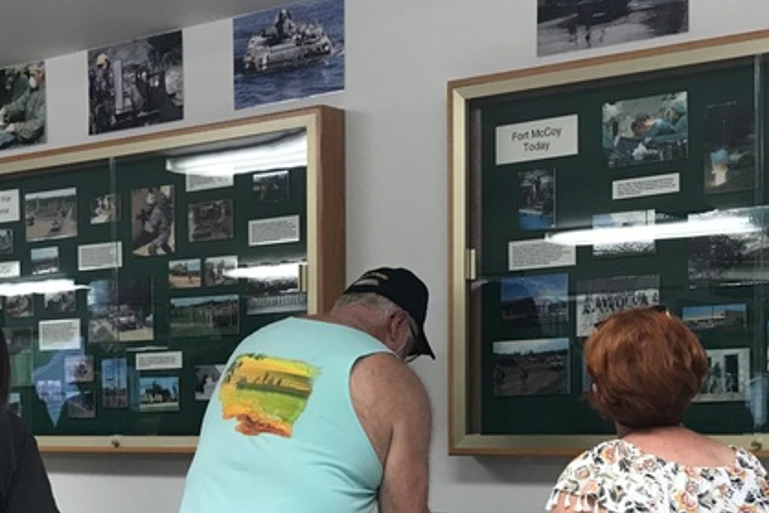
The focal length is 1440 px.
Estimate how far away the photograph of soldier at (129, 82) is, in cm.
406.6
